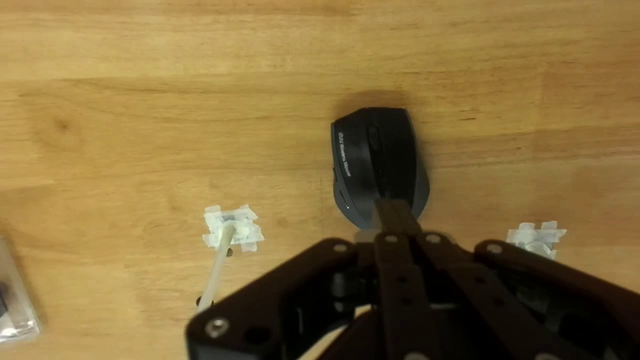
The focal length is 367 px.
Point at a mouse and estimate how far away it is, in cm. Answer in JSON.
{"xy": [355, 160], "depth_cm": 25.4}
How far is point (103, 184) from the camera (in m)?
0.284
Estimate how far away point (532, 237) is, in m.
0.313
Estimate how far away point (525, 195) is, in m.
0.296
